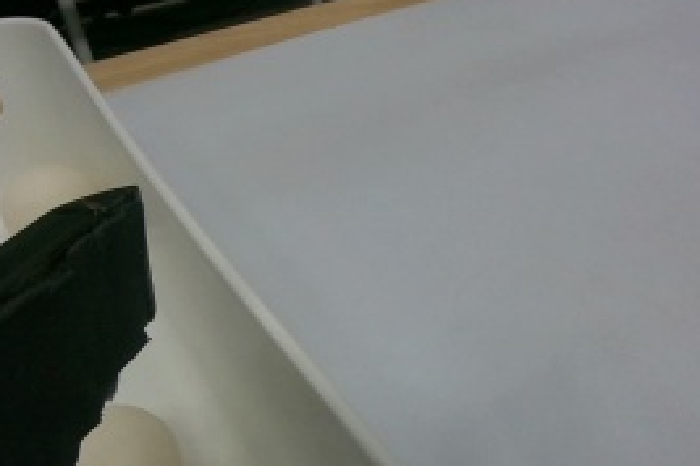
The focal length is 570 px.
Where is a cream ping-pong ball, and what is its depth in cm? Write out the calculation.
Location: (48, 184)
Edge pixels: (1, 211), (79, 172)
Span in the image = sqrt((79 - 1)**2 + (211 - 172)**2) = 87 px
Real span ~ 3.8 cm
Depth = focal length * real span / span in the image = 570 * 3.8 / 87 = 24.9 cm
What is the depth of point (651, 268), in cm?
25.9
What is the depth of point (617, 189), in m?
0.30
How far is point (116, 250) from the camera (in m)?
0.08
